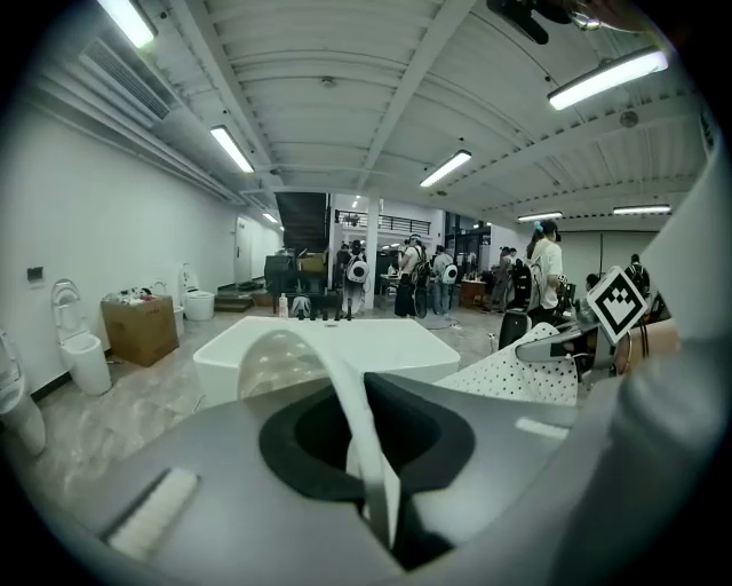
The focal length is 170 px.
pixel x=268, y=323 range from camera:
1.26 m
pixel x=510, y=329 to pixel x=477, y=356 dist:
0.96 m
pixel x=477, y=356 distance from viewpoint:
2.04 m
